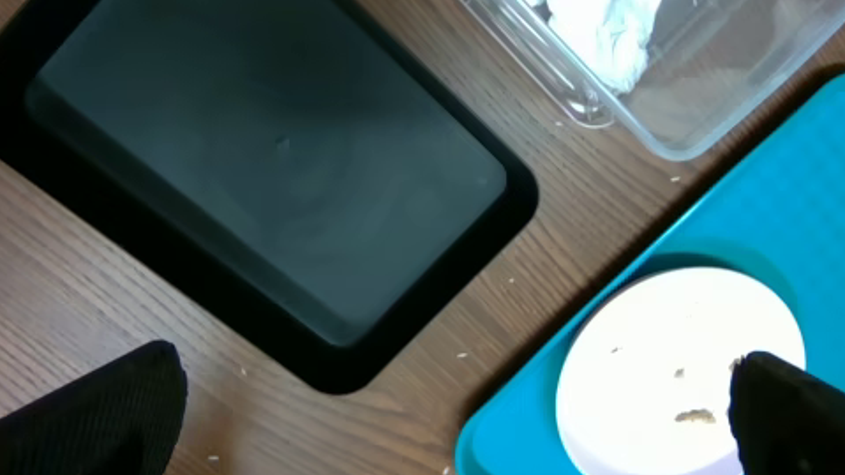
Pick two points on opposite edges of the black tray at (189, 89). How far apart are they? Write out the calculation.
True span ≈ 20.2 cm
Opposite edges: (145, 262), (363, 12)
Span in pixels = √((363 − 145)² + (262 − 12)²) = 332 px
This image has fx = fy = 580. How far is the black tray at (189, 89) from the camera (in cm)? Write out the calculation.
Depth = focal length × true span / span in pixels = 580 × 20.2 / 332 = 35.3 cm
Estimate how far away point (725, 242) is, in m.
0.407
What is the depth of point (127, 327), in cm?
35.6
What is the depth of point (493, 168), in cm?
36.8
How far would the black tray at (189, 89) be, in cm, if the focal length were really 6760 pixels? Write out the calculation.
Depth = focal length × true span / span in pixels = 6760 × 20.2 / 332 = 411.3 cm
